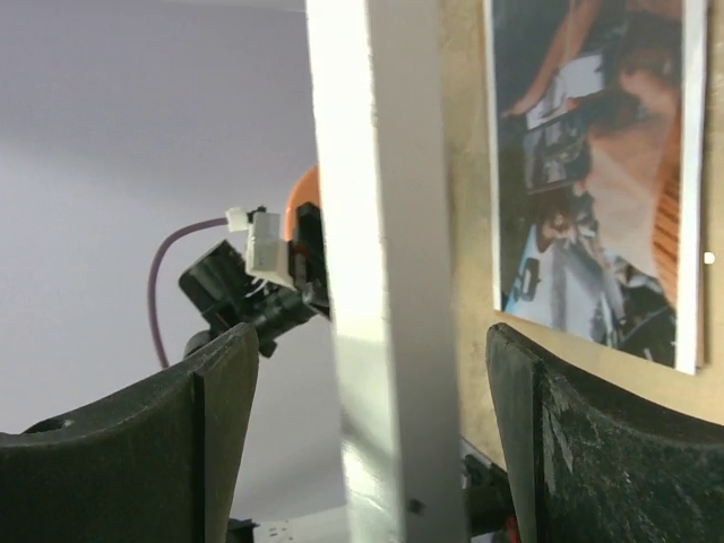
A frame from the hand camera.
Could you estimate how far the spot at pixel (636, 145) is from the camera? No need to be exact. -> 16 inches.
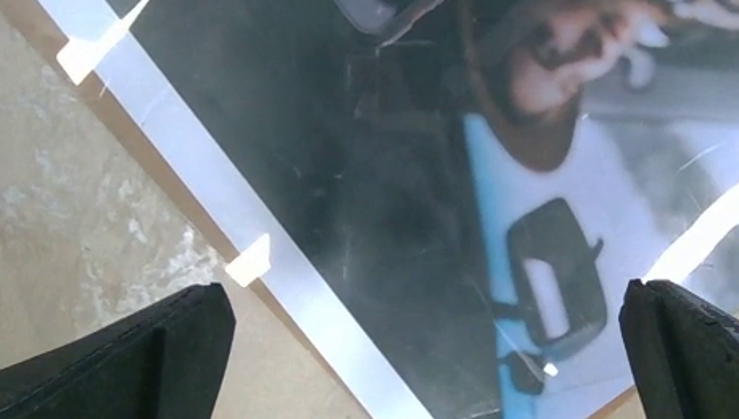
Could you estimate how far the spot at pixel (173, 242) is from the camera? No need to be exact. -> 10 inches.
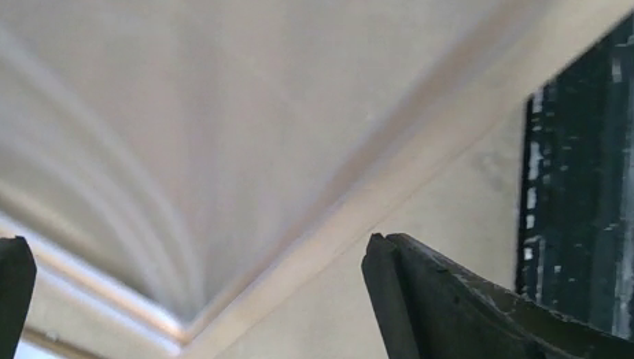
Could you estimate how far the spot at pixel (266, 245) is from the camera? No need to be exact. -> 15 inches.
